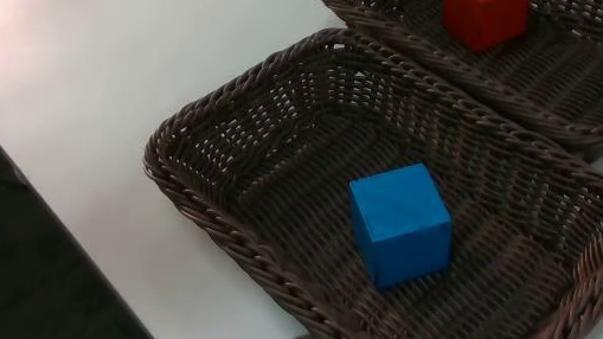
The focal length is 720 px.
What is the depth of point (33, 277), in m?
1.403
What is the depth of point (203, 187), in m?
0.493
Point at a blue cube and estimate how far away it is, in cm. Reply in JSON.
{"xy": [399, 222], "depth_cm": 41.8}
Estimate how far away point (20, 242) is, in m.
1.462
